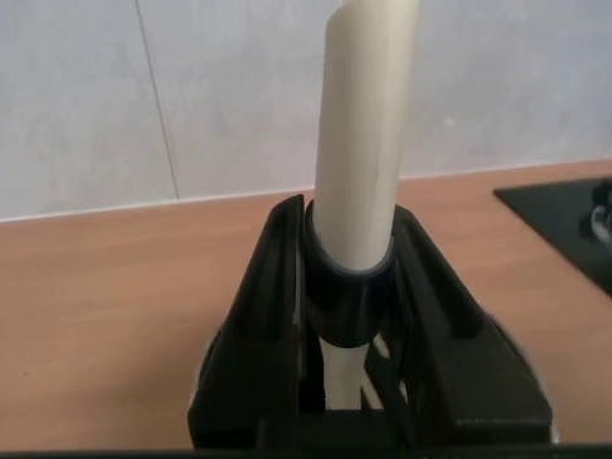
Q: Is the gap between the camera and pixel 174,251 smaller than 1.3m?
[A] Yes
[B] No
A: A
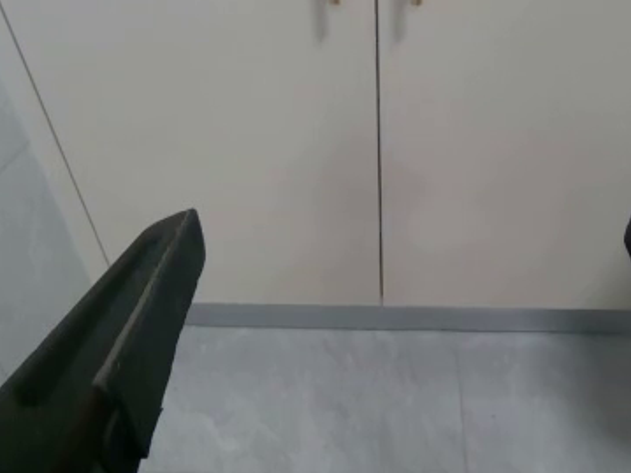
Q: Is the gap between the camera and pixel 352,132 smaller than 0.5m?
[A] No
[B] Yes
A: A
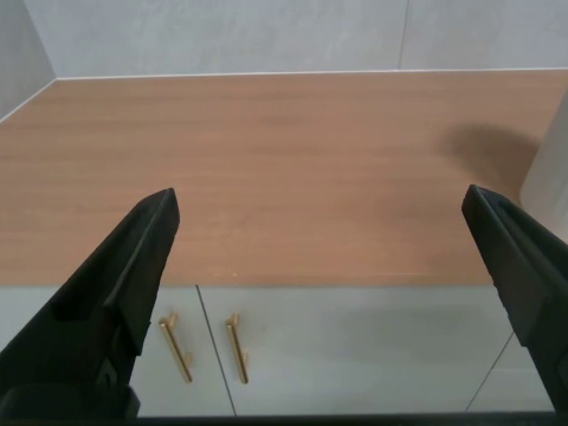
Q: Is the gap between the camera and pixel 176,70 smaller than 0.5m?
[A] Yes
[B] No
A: B
